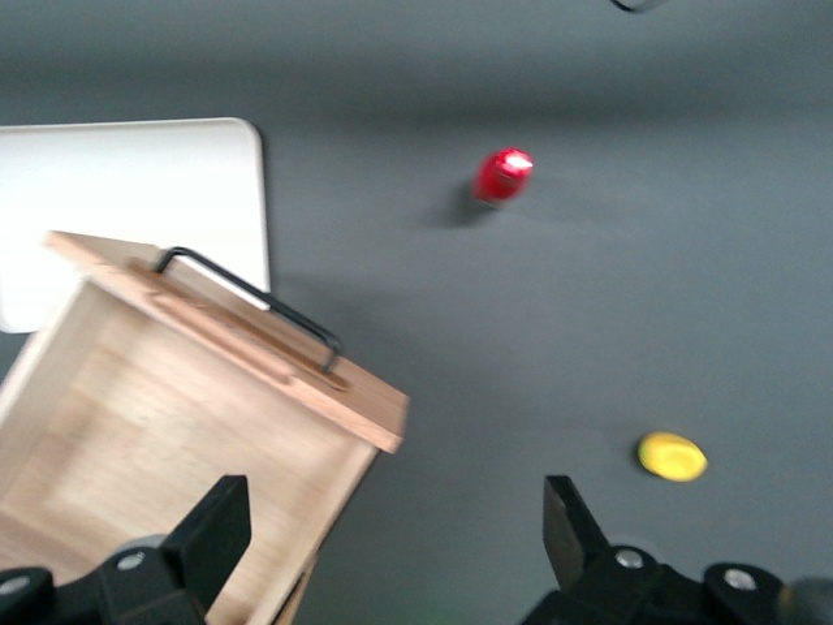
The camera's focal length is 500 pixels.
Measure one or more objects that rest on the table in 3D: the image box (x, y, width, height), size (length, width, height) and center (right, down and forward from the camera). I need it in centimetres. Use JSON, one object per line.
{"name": "red cylindrical object", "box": [472, 147, 62, 57], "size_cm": [4.5, 4.3, 18.8], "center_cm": [9.0, -14.5, 56.6]}

